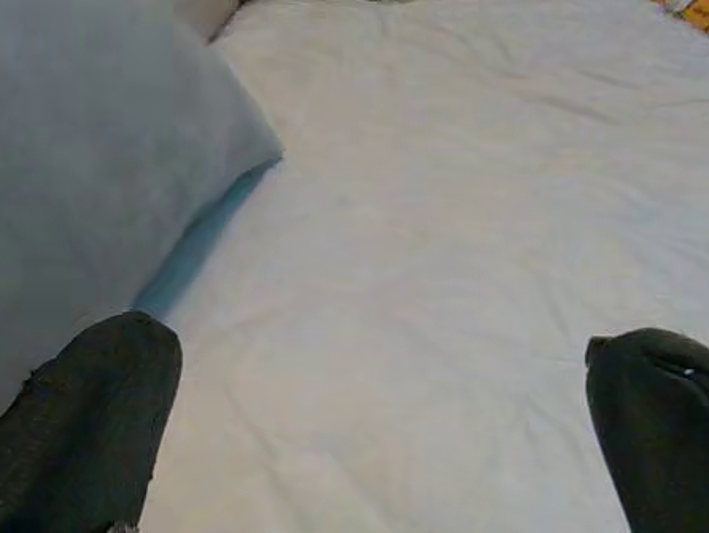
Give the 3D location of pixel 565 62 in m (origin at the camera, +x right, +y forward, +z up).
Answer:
(0.269, 0.852, 0.259)

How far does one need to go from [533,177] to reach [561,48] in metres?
0.399

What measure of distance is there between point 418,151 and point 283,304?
26.6 centimetres

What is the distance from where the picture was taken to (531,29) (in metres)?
0.971

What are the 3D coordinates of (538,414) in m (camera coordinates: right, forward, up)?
(0.099, 0.351, -0.080)

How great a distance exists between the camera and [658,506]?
0.270 feet

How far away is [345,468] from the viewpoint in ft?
1.059

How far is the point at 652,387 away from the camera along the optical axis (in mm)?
83

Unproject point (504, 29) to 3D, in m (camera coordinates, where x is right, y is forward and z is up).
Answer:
(0.218, 0.973, 0.344)

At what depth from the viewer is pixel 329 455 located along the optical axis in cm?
32.8

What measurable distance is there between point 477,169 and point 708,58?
1.518ft

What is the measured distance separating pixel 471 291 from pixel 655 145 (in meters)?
0.326

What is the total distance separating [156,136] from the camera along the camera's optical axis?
0.407 meters

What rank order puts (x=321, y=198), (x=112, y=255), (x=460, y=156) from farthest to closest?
(x=460, y=156)
(x=321, y=198)
(x=112, y=255)

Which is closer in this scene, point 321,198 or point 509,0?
point 321,198

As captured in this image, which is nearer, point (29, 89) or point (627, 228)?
point (29, 89)

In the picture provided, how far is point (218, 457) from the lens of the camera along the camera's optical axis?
1.072 feet

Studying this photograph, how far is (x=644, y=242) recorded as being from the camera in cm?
49.6

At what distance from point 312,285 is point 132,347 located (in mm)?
354

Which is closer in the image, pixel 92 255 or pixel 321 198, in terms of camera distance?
pixel 92 255

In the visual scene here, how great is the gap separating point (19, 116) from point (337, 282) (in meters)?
0.216

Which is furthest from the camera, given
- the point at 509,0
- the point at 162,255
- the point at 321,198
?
the point at 509,0

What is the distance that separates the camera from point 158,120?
41.4 centimetres
